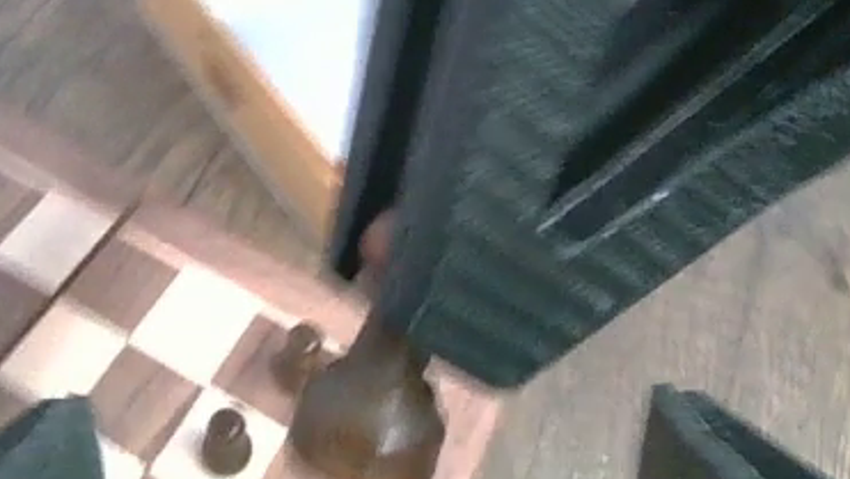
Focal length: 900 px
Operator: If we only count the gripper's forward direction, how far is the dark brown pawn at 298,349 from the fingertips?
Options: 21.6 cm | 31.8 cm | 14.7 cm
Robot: 14.7 cm
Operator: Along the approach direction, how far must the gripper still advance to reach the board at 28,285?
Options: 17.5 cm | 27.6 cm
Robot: 17.5 cm
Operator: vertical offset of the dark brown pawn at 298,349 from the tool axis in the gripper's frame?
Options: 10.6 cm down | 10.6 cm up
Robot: 10.6 cm down
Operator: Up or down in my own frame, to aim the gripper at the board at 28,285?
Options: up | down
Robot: down
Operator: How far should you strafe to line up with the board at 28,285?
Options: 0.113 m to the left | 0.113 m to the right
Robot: 0.113 m to the left
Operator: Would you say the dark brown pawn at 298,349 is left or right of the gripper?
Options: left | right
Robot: left
